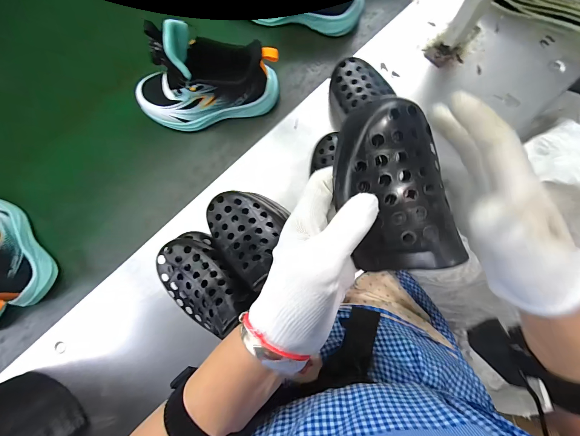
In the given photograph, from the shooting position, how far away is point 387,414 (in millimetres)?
199

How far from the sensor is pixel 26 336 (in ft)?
1.438

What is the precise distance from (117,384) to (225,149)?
1.230 ft

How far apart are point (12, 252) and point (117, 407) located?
0.264 m

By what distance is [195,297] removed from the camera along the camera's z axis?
30.6 centimetres

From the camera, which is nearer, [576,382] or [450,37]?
[576,382]

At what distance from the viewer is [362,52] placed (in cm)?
40.5

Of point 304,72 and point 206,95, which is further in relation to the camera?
point 304,72

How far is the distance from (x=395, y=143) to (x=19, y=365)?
0.576 m

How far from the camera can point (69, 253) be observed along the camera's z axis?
0.432 m

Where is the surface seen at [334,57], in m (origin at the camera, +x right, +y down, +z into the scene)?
(0.069, -0.247, 0.427)

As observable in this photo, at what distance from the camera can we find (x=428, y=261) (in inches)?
7.24

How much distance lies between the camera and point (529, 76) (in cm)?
36.8

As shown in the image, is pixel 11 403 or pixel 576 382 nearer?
pixel 576 382

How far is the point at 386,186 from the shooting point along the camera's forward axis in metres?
0.188

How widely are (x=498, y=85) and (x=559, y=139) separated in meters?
0.105

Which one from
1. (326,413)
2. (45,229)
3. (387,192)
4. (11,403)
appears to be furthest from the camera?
(45,229)

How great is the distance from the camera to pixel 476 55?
1.254 ft

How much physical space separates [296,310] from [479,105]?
17.9 centimetres

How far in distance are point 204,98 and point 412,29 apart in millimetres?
316

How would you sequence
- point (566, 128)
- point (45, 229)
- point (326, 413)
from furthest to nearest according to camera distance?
point (45, 229)
point (566, 128)
point (326, 413)

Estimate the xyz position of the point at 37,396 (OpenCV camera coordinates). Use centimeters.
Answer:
(-33.4, 23.6, 36.5)

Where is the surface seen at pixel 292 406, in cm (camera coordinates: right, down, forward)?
(0.2, 16.0, 23.4)
